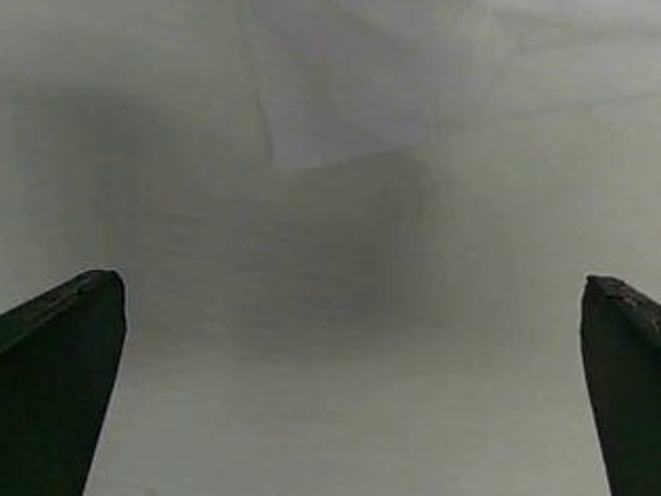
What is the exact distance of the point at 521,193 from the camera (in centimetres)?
21.8

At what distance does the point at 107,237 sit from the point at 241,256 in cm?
3.6

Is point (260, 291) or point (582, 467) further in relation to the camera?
point (582, 467)

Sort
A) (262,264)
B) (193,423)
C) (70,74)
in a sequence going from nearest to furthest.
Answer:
(70,74) → (262,264) → (193,423)

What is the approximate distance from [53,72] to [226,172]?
0.048 meters

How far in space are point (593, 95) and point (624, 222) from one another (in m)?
0.040

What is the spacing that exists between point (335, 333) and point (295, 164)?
0.179 ft

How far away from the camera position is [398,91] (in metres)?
0.203

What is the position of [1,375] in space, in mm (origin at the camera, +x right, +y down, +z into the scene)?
(-42, 16, 107)

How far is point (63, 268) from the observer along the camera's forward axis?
22.8 cm

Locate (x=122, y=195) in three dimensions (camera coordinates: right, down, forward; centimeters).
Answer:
(-5.4, -1.4, 21.7)

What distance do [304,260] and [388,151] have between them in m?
0.039

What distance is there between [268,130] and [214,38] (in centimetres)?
2.7

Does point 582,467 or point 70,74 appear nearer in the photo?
point 70,74

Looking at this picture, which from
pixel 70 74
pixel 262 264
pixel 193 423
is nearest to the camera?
pixel 70 74

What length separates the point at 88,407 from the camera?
0.138 meters

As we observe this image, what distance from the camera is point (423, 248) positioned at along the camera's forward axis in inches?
8.91

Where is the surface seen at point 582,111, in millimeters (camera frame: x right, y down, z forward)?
(65, -35, 207)

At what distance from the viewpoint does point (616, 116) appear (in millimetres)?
207

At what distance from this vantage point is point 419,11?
194 mm

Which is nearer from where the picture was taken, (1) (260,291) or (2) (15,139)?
(2) (15,139)

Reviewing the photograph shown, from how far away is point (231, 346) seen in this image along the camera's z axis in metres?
0.241

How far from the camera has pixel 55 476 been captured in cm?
12.5
